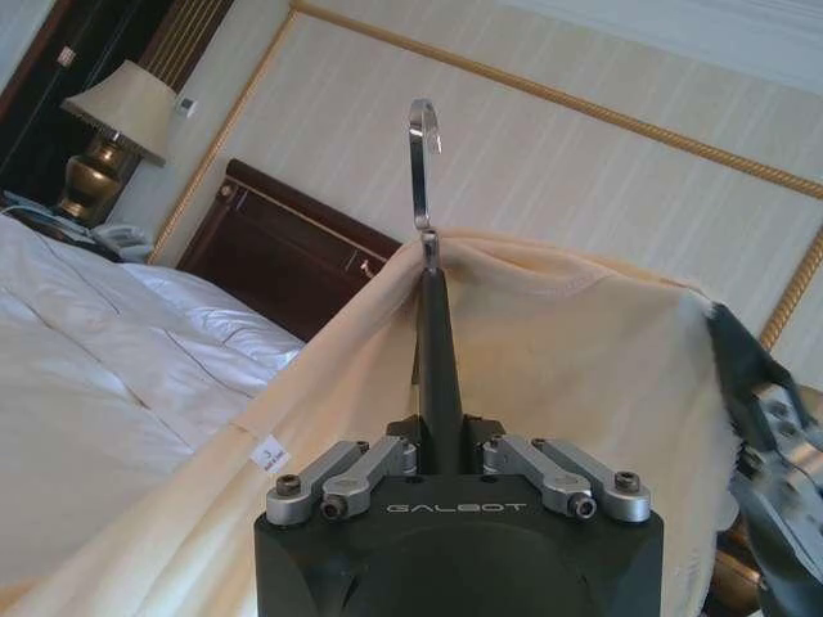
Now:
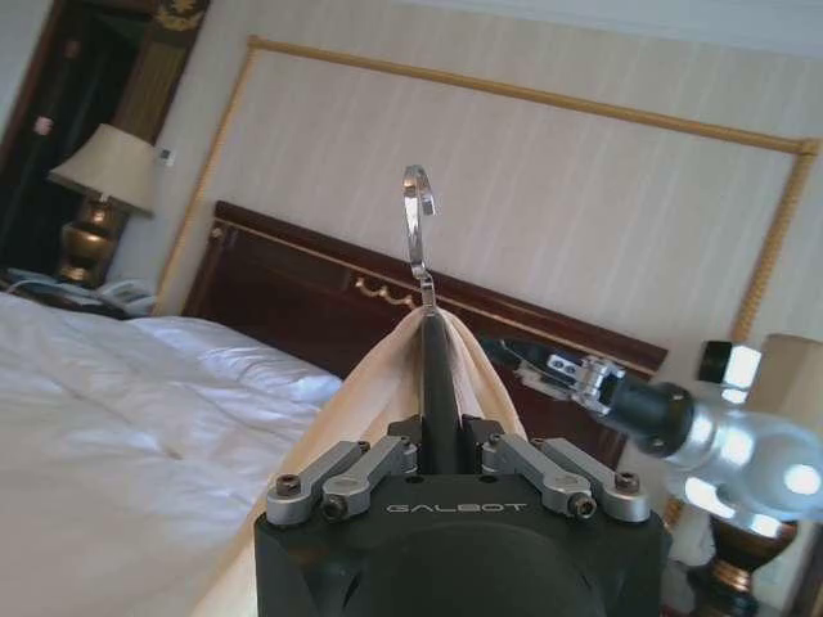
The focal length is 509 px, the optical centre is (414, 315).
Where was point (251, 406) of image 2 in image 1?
[233, 368]
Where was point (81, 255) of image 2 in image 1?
[83, 191]
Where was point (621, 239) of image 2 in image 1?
[640, 263]
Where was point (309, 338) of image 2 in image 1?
[303, 313]
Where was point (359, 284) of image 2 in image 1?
[363, 266]
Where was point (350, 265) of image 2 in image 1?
[357, 245]
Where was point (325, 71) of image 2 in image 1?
[364, 45]
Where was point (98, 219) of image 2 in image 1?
[107, 156]
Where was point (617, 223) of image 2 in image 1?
[638, 245]
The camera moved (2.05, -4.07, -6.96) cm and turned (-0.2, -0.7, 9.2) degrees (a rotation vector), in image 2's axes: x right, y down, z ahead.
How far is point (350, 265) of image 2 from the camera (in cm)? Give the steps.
In image 1: (357, 245)
Lens distortion: small
Corrected for the turn = (357, 245) rotated by (0.2, 0.7, -9.2) degrees = (353, 253)
Shift in y = 253 - 265 = -12 px
Pixels from centre = 253 - 315 = -62 px
Depth = (focal length * move down - pixels from centre * move ahead) / shift = (509 * (-4.07) - (-62) * (-6.96)) / (-12) = (-2071.63 - 431.52) / (-12) = -2503.15 / (-12) = 208.6 cm
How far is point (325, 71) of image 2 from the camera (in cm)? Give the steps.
In image 1: (364, 45)
Lens distortion: small
Corrected for the turn = (364, 45) rotated by (0.2, 0.7, -9.2) degrees = (328, 54)
Shift in y = 54 - 71 = -17 px
Pixels from centre = 54 - 315 = -261 px
Depth = (focal length * move down - pixels from centre * move ahead) / shift = (509 * (-4.07) - (-261) * (-6.96)) / (-17) = (-2071.63 - 1816.56) / (-17) = -3888.19 / (-17) = 228.7 cm
